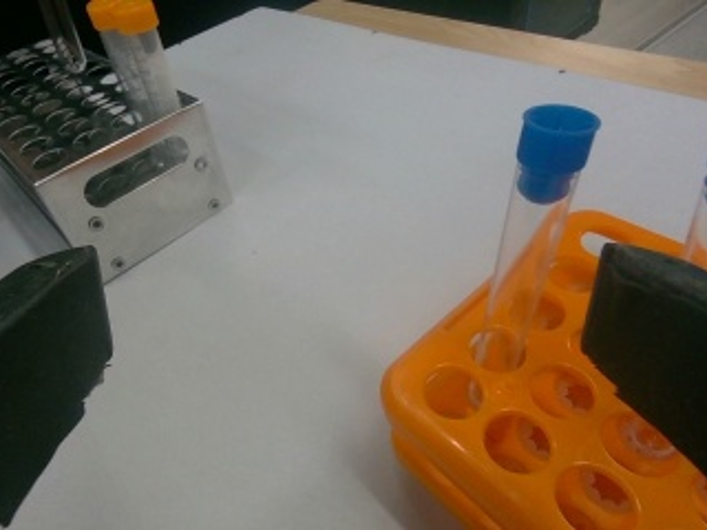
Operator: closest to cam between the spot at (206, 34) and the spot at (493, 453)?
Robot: spot at (493, 453)
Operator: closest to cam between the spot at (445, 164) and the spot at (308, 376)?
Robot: spot at (308, 376)
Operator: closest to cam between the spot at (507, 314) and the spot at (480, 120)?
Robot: spot at (507, 314)
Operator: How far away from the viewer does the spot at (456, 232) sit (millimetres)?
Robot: 274
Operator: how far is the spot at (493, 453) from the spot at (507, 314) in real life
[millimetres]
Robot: 40
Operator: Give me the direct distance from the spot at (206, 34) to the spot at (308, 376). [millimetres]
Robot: 491
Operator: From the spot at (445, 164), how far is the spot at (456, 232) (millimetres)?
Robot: 67
